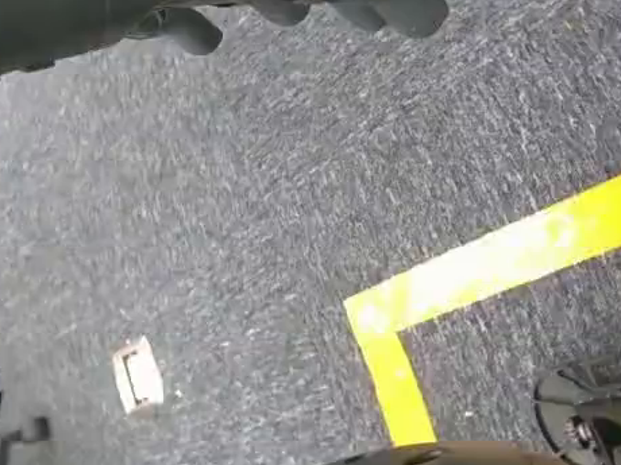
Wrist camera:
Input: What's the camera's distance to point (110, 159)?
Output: Approx. 110.3 centimetres
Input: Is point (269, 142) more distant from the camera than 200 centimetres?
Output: No
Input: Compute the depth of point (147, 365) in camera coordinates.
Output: Approx. 106.4 centimetres
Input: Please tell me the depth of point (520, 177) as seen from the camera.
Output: Approx. 60.2 centimetres
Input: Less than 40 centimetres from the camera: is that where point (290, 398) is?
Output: No
